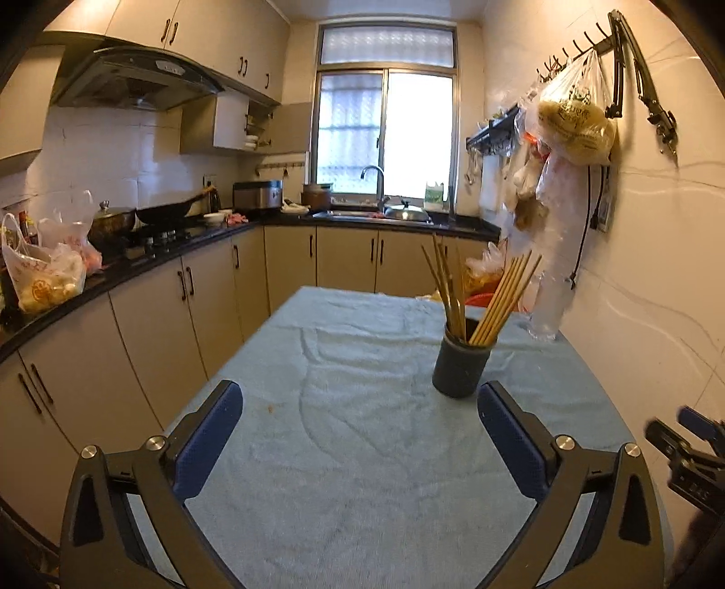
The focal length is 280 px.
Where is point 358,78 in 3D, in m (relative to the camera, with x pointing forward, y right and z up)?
(1.747, -0.018, 1.830)

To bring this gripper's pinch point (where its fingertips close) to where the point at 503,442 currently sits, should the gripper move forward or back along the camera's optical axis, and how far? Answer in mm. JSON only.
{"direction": "back", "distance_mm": 49}

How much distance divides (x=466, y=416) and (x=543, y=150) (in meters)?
0.851

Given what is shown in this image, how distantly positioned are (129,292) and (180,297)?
285 mm

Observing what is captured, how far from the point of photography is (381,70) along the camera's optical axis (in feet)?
5.428

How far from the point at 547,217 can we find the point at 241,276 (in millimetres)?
1526

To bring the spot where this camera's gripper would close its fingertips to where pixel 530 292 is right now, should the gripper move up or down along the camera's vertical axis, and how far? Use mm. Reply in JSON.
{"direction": "up", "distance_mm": 74}

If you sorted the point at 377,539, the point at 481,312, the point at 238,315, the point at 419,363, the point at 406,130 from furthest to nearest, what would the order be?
the point at 406,130
the point at 238,315
the point at 481,312
the point at 419,363
the point at 377,539

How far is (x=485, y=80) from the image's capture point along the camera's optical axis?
4.817 feet

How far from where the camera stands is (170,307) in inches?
36.30

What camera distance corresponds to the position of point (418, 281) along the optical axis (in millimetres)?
1629

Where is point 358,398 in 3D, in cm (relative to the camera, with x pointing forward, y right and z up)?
(38.0, -0.2, -13.9)

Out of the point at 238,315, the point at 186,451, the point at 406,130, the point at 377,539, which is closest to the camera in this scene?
the point at 186,451

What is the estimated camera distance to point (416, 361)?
46.9 cm

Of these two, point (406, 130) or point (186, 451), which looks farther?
point (406, 130)

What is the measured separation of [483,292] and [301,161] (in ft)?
5.387

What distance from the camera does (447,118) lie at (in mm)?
1753

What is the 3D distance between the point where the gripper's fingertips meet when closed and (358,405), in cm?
26.0

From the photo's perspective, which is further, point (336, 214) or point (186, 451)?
point (336, 214)

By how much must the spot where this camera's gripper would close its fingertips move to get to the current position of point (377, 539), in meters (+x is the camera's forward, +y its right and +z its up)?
(0.058, 0.016, -0.188)

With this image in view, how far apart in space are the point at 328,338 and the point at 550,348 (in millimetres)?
486

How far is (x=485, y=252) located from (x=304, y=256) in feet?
3.446

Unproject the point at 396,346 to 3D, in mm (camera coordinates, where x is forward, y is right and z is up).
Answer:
(511, 68, -84)

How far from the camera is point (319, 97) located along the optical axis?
182.3 cm

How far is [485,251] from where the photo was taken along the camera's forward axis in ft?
4.221

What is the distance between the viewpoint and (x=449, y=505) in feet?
0.731

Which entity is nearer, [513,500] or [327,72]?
[513,500]
